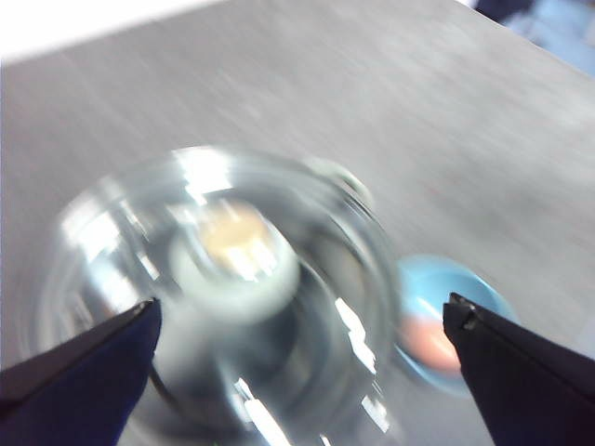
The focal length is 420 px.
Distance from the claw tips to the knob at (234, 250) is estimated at 11 cm.
